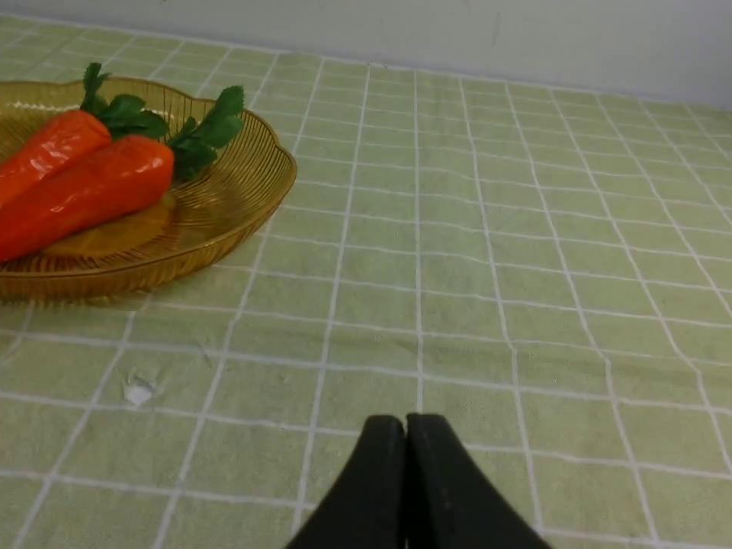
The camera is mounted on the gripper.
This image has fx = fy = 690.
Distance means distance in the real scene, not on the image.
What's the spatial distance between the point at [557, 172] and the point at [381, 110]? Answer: Around 16.9 cm
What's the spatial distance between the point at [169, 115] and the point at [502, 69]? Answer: Around 38.0 cm
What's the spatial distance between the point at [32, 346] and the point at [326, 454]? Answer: Around 15.0 cm
